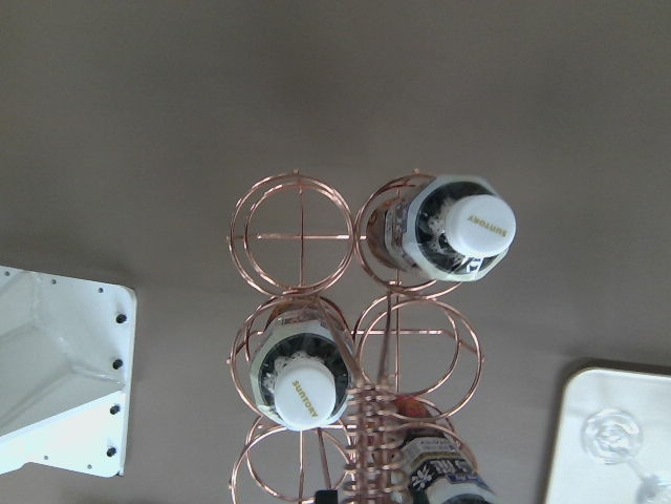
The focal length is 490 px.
Tell me the distance from the viewpoint to the spot at column 589, row 402.
Answer: about 605 mm
Looking at this photo, what's the depth of the spot at column 50, row 394?
Answer: about 582 mm
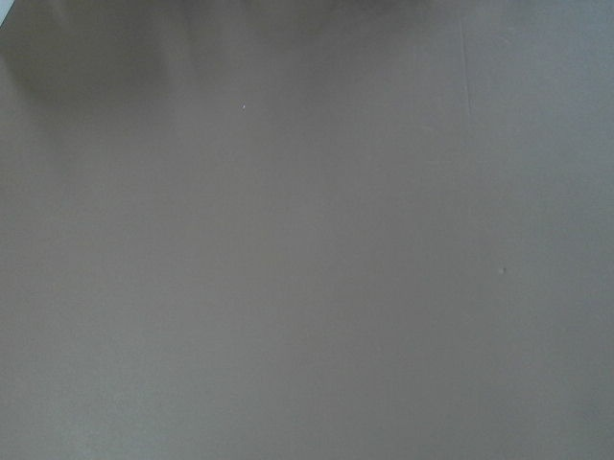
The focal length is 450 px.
Tell me the distance from the viewpoint to the spot at column 168, row 164.
Answer: about 375 mm
Looking at this photo, what's the depth of the spot at column 466, row 412?
Answer: about 405 mm
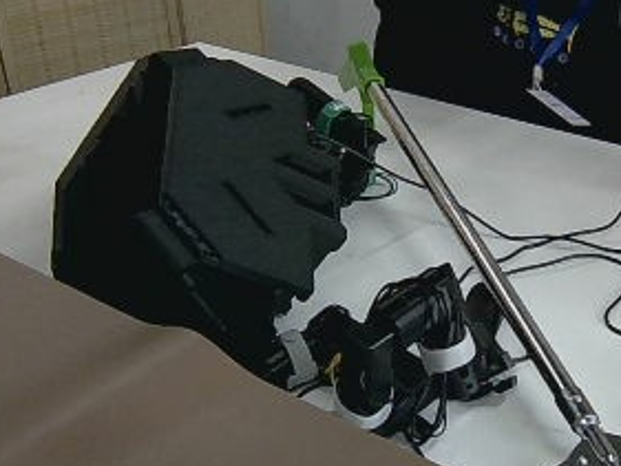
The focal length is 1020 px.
Tell me the distance from the viewpoint to the spot at column 14, row 462.
Answer: about 562 mm
Looking at this photo, what's the depth of the spot at column 504, row 118?
Answer: about 1287 mm
